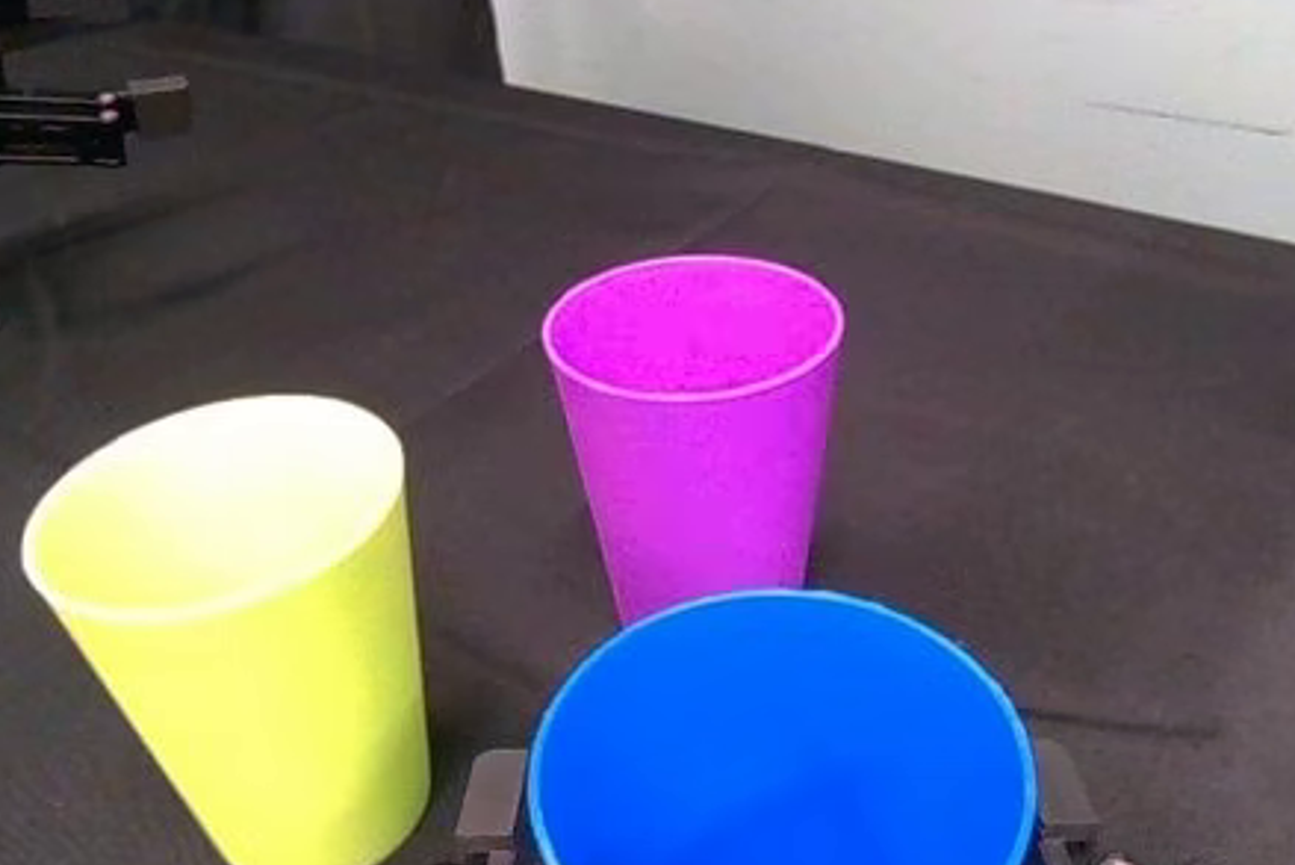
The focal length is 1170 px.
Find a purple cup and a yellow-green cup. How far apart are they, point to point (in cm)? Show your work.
Purple cup: at (694, 358), depth ≈ 28.5 cm
Yellow-green cup: at (222, 556), depth ≈ 22.8 cm
Difference in the image plane ≈ 10.2 cm
Depth difference = 28.5 - 22.8 = 5.7 cm
Distance = sqrt(difference in the image plane^2 + depth difference^2) = sqrt(10.2^2 + 5.7^2) = 11.7 cm
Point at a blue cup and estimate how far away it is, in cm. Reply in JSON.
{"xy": [786, 786], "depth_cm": 18.6}
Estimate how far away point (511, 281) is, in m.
0.455
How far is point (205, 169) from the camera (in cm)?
58.0
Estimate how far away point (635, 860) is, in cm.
18.1
